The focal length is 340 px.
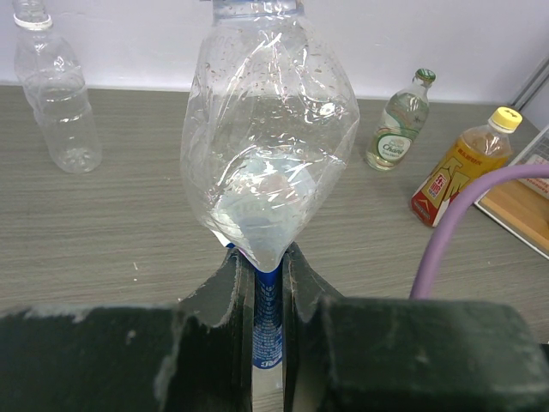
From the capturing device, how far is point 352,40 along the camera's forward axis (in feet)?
2.14

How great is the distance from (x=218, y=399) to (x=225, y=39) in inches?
3.70

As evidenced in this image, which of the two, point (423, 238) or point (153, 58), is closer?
point (423, 238)

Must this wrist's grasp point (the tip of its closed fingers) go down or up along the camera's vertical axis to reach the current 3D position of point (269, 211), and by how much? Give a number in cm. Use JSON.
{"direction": "up", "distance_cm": 1.7}

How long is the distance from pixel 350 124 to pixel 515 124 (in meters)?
0.38

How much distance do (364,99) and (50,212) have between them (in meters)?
0.61

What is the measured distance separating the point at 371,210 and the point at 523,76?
24.85 inches

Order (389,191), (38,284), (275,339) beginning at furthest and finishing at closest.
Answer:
(389,191) > (38,284) > (275,339)

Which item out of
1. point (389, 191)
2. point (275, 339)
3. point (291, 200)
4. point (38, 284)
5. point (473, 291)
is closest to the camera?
point (291, 200)

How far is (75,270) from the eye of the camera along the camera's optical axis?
37.1cm

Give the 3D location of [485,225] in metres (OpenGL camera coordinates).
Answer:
(0.335, -0.027, -0.530)

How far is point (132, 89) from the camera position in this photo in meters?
0.60

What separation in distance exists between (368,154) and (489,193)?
21.4 centimetres

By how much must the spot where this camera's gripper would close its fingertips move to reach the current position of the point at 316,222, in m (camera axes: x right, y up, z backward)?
(0.061, -0.002, -0.326)

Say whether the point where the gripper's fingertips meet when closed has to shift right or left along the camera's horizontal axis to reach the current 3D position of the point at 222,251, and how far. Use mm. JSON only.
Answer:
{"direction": "left", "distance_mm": 62}

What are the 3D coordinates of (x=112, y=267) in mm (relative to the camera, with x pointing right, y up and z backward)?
(-185, -67, -381)

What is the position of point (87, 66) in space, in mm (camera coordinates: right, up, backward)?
(-336, 252, -595)

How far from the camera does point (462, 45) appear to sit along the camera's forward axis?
2.324 ft

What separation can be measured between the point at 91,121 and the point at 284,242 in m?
0.42

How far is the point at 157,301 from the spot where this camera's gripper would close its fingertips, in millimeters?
263

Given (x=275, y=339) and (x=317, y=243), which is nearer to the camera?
(x=275, y=339)

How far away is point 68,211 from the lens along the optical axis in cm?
41.8

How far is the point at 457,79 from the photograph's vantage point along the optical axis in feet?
2.53

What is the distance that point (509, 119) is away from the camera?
38.4cm

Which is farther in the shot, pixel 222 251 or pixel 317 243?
pixel 317 243

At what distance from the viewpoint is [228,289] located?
9.0cm

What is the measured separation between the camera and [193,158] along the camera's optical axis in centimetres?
10.4
